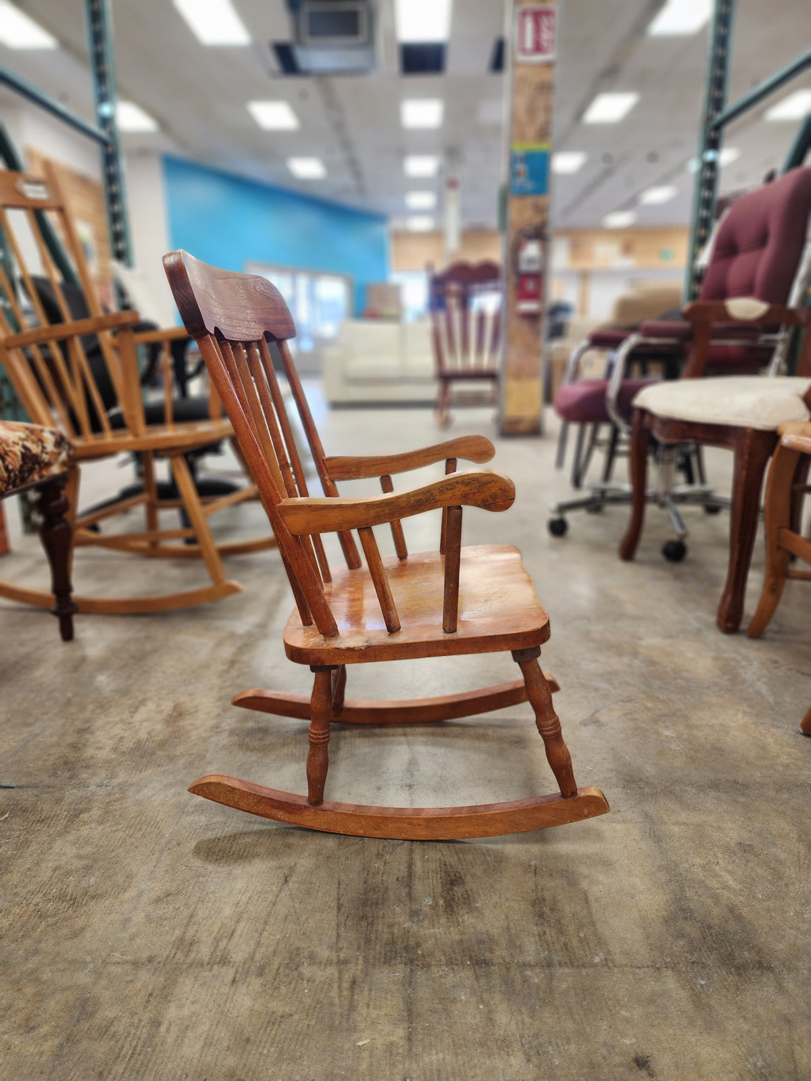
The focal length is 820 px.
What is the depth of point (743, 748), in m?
1.22
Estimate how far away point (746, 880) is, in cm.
96.1
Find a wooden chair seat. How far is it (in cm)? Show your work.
Location: (421, 605)
Edge pixels: (284, 634), (533, 594)
Span in the image = sqrt((533 - 284)**2 + (634 - 594)**2) = 252 px
Physical span ~ 31.6 cm
Depth = focal length * physical span / span in the image = 820 * 31.6 / 252 = 102.8 cm
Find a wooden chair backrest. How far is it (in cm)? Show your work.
Location: (261, 408)
Edge pixels: (186, 252), (335, 635)
Span in the image = sqrt((335 - 186)**2 + (635 - 252)**2) = 411 px
Physical span ~ 50.8 cm
Depth = focal length * physical span / span in the image = 820 * 50.8 / 411 = 101.4 cm
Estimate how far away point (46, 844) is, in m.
1.04
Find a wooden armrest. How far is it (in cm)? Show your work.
Location: (398, 504)
Edge pixels: (286, 521), (513, 486)
Span in the image = sqrt((513 - 286)**2 + (521 - 486)**2) = 230 px
Physical span ~ 25.5 cm
Depth = focal length * physical span / span in the image = 820 * 25.5 / 230 = 90.9 cm
